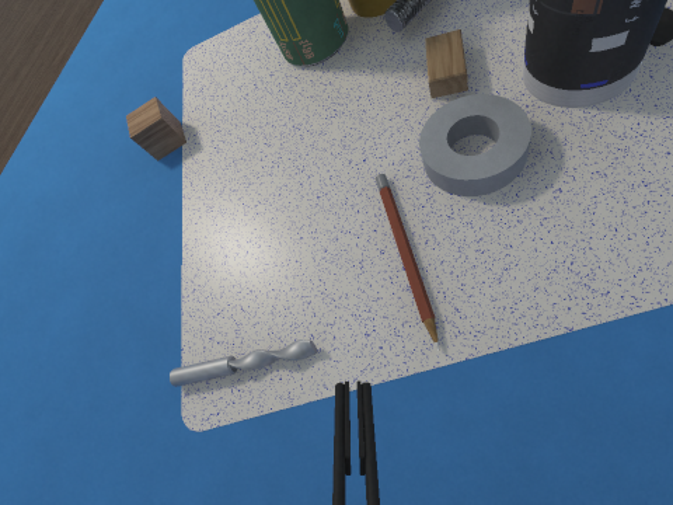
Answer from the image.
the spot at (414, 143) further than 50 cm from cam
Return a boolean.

false

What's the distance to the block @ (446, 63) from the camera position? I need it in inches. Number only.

10.9

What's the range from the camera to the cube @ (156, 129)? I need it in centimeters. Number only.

34.9

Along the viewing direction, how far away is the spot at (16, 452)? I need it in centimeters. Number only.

28.9

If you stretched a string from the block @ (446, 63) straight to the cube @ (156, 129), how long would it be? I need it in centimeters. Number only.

25.2

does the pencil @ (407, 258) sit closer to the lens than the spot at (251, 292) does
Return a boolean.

true

